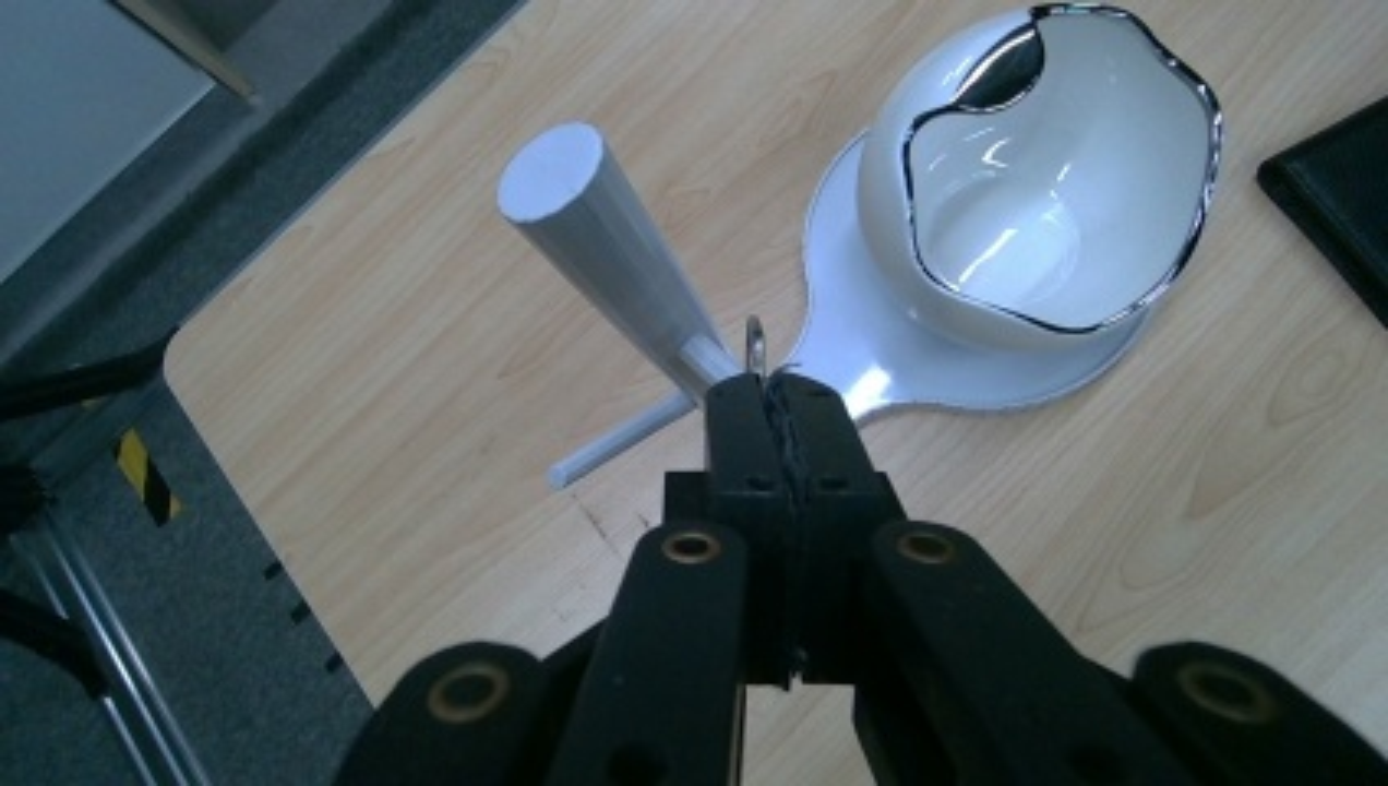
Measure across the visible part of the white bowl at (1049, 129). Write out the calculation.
Real span ≈ 13.5 cm
Edge pixels: (859, 178), (1212, 178)
Apparent span = 1212 - 859 = 353 px
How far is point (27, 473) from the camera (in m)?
1.160
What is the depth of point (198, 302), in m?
1.201
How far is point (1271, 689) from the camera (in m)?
0.055
